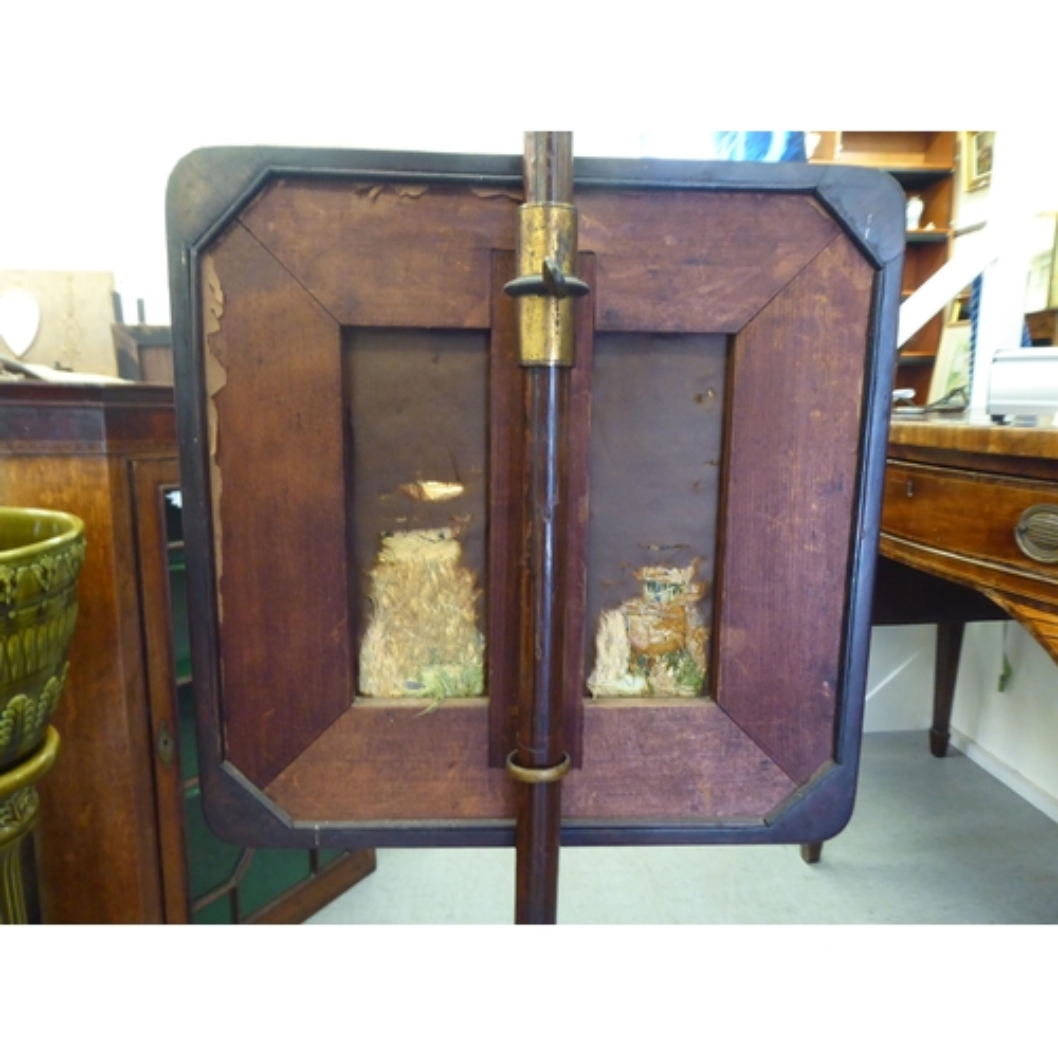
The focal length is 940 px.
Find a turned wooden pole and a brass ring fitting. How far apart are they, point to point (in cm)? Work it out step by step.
Turned wooden pole: at (546, 515), depth ≈ 61.2 cm
Brass ring fitting: at (538, 773), depth ≈ 63.7 cm
Difference across the image ≈ 17.5 cm
Depth difference = 63.7 - 61.2 = 2.5 cm
Total distance = √(difference across the image² + depth difference²) = √(17.5² + 2.5²) = 17.7 cm
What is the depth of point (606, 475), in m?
0.663
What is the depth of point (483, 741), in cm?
68.9
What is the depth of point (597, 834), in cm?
70.1
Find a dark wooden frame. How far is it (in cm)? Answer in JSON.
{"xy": [764, 422], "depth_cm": 65.1}
